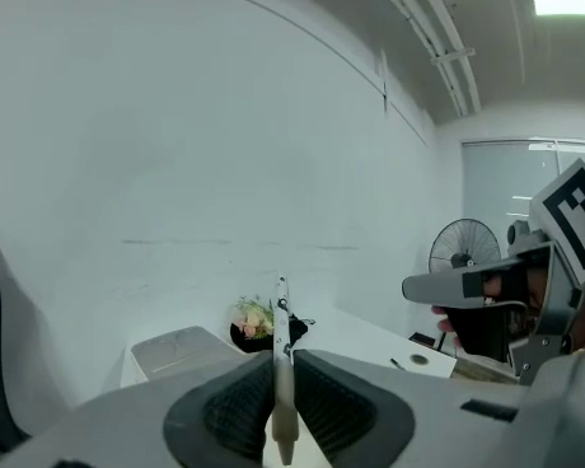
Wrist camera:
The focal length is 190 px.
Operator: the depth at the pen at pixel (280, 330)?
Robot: Approximately 12 cm.
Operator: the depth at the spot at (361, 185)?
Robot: Approximately 104 cm.
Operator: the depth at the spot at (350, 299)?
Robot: Approximately 104 cm.
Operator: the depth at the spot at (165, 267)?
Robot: Approximately 49 cm.
